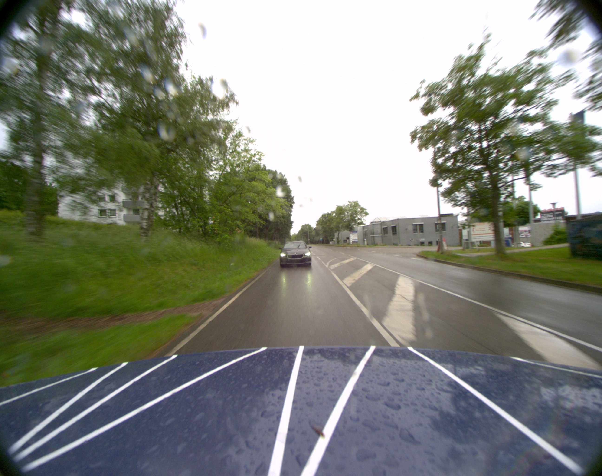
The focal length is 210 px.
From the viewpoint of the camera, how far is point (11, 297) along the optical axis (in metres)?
4.18

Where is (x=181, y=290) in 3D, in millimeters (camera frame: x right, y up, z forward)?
(-4159, -1728, 7275)

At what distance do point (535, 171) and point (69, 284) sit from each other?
1553 centimetres

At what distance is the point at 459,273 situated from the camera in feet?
28.1

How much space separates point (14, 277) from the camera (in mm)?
4384

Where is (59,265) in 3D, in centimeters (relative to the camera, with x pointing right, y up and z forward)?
(-608, -62, 529)

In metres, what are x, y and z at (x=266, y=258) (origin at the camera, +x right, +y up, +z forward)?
(-3.20, -1.59, 18.80)

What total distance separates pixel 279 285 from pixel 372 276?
3743 millimetres

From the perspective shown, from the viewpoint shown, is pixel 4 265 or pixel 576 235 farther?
pixel 576 235

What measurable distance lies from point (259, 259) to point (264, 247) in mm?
12745

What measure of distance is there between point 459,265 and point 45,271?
1430 cm

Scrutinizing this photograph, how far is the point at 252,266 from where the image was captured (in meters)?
13.2

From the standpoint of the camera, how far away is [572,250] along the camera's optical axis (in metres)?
10.4

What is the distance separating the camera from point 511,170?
8.95 m

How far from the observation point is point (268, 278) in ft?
30.8

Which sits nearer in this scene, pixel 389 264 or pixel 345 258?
pixel 389 264

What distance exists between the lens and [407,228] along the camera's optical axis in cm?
4141

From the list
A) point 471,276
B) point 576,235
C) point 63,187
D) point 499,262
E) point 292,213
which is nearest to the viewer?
point 63,187

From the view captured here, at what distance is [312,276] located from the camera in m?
9.25

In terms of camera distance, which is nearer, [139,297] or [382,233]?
[139,297]

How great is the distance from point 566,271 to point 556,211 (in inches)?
3055

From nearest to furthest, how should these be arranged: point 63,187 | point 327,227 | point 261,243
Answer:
point 63,187
point 261,243
point 327,227

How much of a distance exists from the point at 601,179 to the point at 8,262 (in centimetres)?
1826
